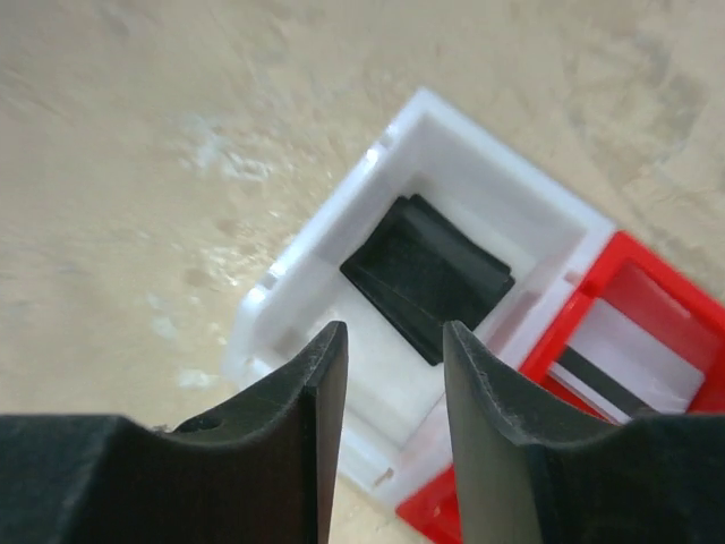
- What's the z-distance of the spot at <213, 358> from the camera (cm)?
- Estimated at 30.5 cm.
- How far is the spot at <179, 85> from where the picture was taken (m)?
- Somewhere near 0.340 m.
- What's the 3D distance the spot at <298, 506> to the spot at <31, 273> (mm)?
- About 313 mm.
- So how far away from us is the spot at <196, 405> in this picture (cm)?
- The camera is 30.1 cm from the spot at <196, 405>.
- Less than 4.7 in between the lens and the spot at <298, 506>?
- Yes.
